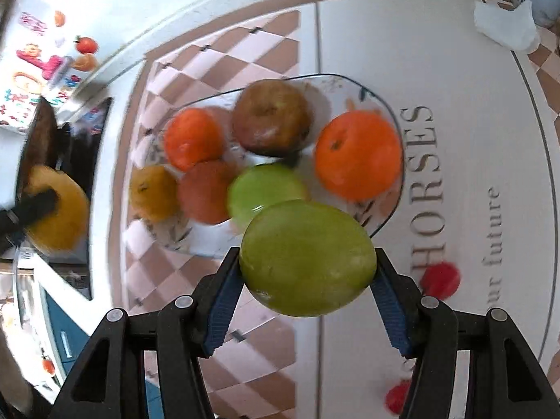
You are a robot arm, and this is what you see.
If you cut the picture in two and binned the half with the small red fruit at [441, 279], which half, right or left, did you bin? right
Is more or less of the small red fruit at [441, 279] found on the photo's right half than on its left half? more
